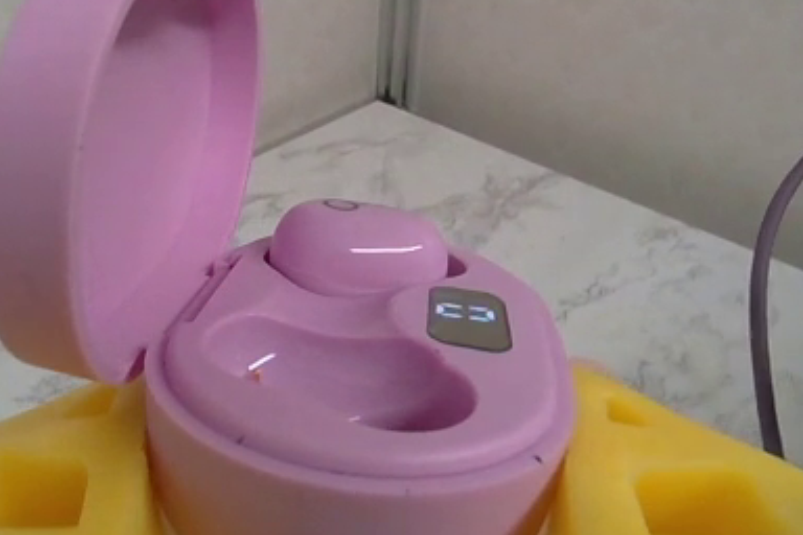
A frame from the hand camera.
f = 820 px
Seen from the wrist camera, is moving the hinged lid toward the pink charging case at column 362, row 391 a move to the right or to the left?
right
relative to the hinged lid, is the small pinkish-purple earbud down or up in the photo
down
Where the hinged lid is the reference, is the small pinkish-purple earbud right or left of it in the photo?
right
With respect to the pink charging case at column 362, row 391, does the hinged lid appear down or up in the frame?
up
